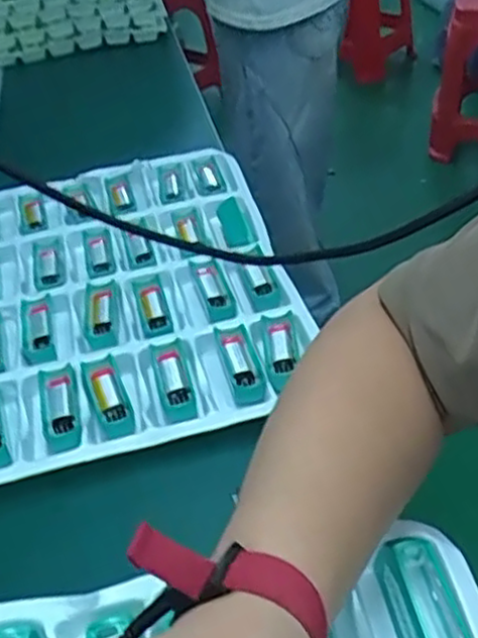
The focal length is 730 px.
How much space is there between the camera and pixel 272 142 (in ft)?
4.660

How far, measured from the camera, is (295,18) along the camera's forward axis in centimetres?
130.5

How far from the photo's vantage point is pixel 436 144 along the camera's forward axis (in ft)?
8.677

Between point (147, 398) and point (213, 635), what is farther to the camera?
point (147, 398)

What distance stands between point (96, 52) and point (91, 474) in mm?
1056

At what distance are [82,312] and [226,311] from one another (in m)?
0.142

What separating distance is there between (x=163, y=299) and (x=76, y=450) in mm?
200

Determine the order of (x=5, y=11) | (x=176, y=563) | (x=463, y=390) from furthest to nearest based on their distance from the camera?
(x=5, y=11) > (x=463, y=390) > (x=176, y=563)

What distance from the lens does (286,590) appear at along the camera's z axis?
23.3cm

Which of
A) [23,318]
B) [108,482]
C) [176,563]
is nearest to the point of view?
[176,563]

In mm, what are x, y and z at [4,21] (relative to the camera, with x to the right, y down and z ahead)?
(-400, -505, 1326)

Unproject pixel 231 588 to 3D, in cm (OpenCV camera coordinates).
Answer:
(-0.3, 8.7, 23.2)

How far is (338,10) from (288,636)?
51.56 inches

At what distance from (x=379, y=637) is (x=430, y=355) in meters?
0.137

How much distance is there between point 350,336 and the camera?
0.384 m

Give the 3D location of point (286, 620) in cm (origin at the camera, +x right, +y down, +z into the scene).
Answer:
(1.5, 9.3, 22.0)

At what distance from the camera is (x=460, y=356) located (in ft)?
1.125

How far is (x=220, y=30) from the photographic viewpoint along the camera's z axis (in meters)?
1.379

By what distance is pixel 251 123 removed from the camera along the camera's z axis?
1.429 metres

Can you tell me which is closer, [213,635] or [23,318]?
[213,635]

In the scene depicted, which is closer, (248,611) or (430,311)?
(248,611)

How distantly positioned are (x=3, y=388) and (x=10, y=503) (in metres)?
0.119

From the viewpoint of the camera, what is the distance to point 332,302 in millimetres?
1686
